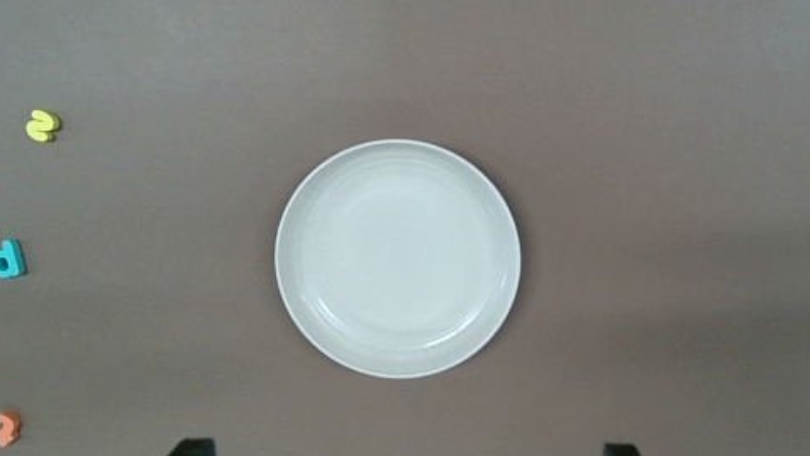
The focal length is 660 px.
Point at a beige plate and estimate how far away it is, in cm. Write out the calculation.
Location: (399, 258)
Edges: (275, 259), (521, 259)
Size in the image = 521 - 275 = 246 px
Physical size ~ 20.0 cm
Depth = focal length * physical size / size in the image = 660 * 20.0 / 246 = 53.7 cm
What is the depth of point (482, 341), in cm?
54.3
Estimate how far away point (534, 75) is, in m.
0.525
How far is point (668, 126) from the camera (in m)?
0.528
